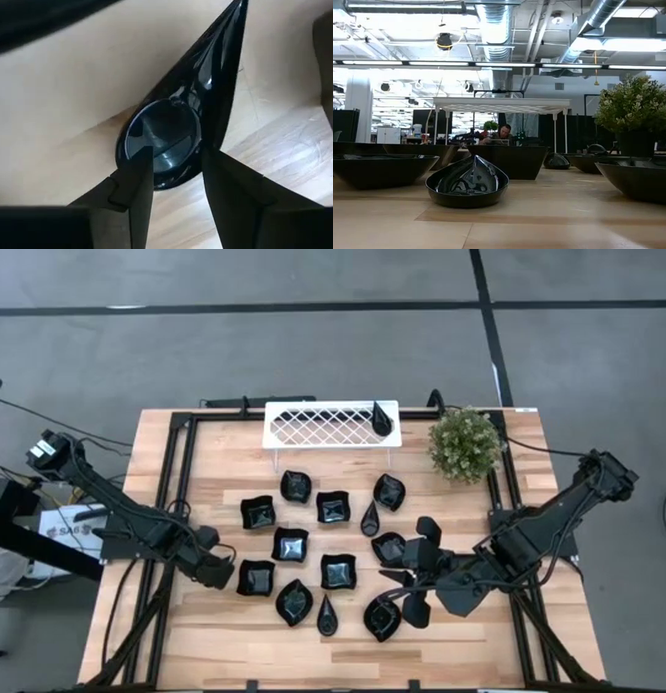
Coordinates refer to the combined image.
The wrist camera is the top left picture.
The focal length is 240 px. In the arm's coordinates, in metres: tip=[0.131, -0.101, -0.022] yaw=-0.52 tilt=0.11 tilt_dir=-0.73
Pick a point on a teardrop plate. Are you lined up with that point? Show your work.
Teardrop plate: pixel (220, 69)
Where the gripper would land: (177, 152)
Gap right in the image ≈ 0.019 m
Gap up in the image ≈ 0.037 m
Image right, in the arm's axes = (cos(yaw), sin(yaw)) = (cos(-0.52), sin(-0.52)) = (0.868, -0.497)
Image up, in the arm's axes = (-sin(yaw), cos(yaw)) = (0.497, 0.868)
Move = gap right × image right + gap up × image up = 0.019 × (0.868, -0.497) + 0.037 × (0.497, 0.868) = (0.035, 0.023) m
Goal = tip + move = (0.131, -0.101) + (0.035, 0.023) = (0.166, -0.078) m
Length of the move = √(0.035² + 0.023²) = 0.042 m
Lined up (within 0.02 m)? 0.042 ≥ 0.02, so no
